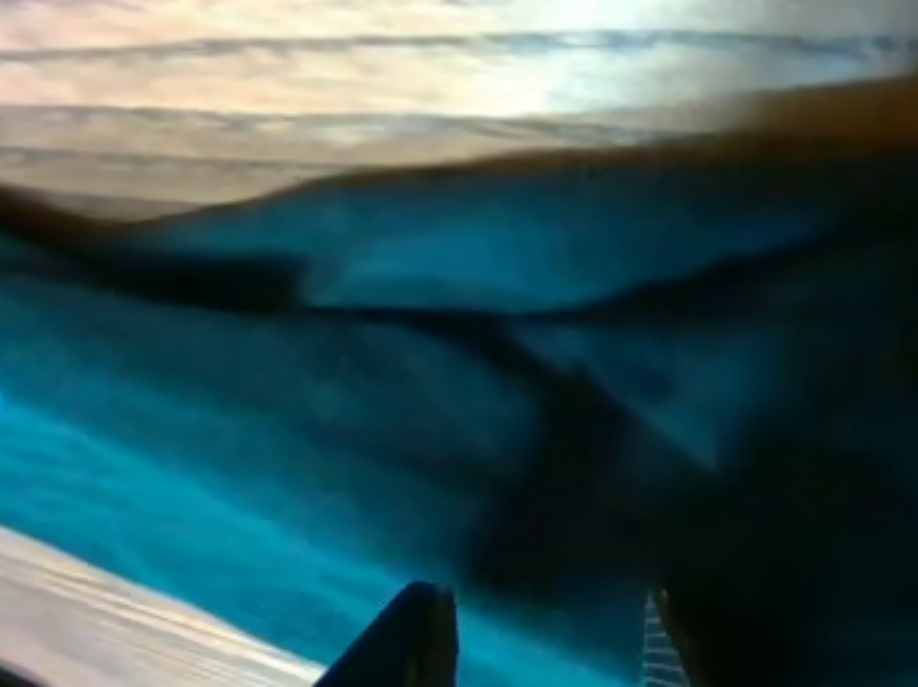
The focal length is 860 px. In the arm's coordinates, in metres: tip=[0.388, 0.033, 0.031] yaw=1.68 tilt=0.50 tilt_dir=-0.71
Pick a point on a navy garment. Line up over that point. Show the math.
Navy garment: at (906, 399)
Spot straight below the gripper: (635, 424)
Error right in the image ≈ 0.030 m
Error up in the image ≈ 0.019 m
Image right, in the arm's axes = (cos(yaw), sin(yaw)) = (cos(1.68), sin(1.68)) = (-0.109, 0.994)
Image up, in the arm's axes = (-sin(yaw), cos(yaw)) = (-0.994, -0.109)
Move = error right · image right + error up · image up = 0.030 · (-0.109, 0.994) + 0.019 · (-0.994, -0.109) = (-0.022, 0.028) m
Target = tip + move = (0.388, 0.033) + (-0.022, 0.028) = (0.366, 0.061) m
Length of the move = √((-0.022)² + 0.028²) = 0.036 m
Lined up to begin with (within 0.02 m)? 0.036 ≥ 0.02, so no
